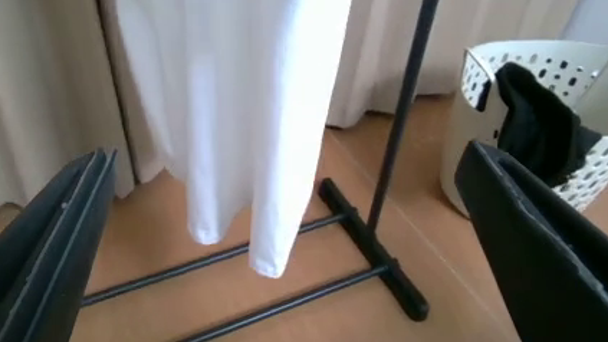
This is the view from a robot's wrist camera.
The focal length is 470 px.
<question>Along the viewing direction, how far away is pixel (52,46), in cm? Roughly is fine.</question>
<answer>85</answer>
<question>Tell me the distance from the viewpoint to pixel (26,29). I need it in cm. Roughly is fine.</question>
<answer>81</answer>
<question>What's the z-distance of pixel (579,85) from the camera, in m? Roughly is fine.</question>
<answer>1.19</answer>
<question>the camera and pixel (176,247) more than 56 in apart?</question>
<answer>No.</answer>
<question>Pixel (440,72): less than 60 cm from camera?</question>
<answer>No.</answer>
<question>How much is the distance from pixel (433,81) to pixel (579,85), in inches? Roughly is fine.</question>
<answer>15</answer>
